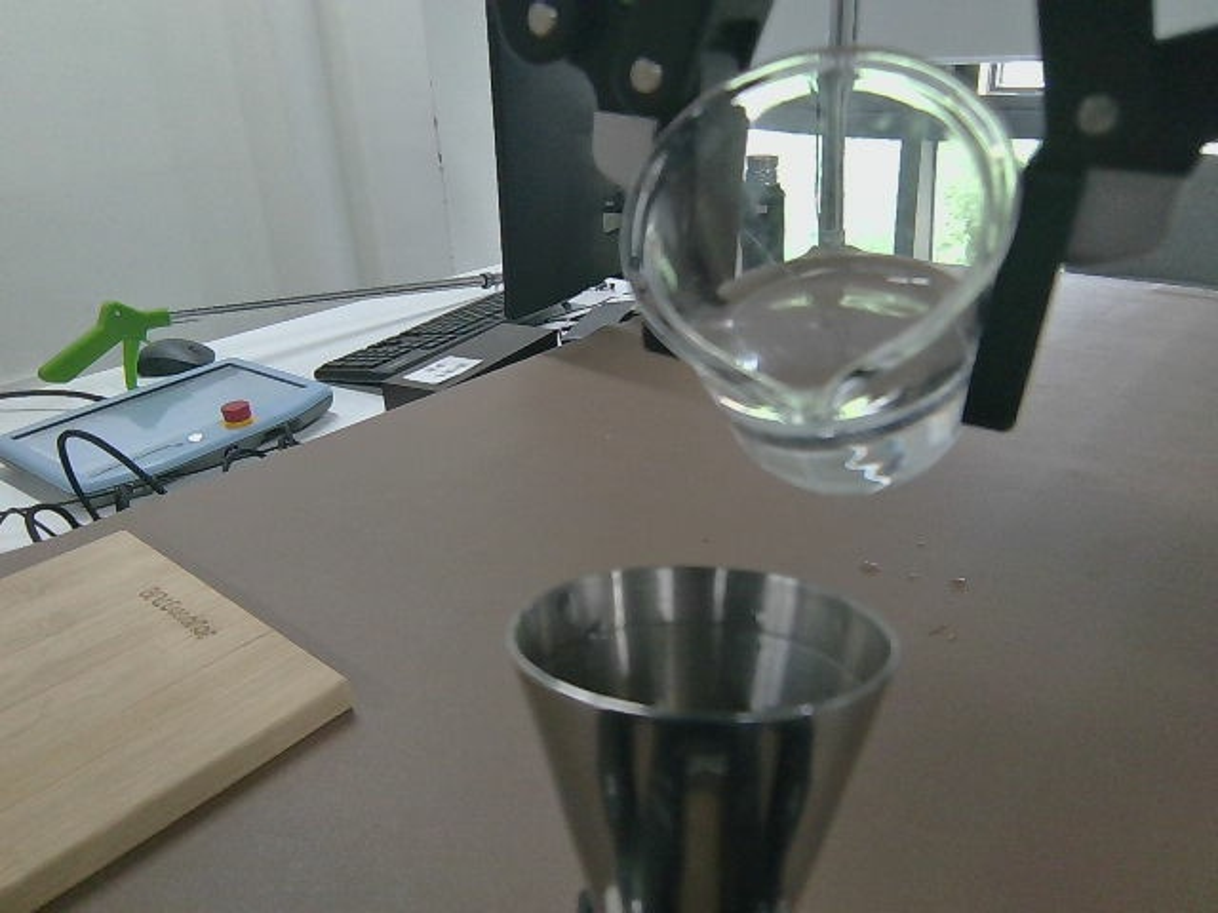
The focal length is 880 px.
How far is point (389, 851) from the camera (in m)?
0.34
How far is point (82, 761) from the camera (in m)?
0.37
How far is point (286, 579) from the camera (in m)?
0.52
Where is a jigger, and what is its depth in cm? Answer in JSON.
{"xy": [705, 699], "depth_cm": 12.4}
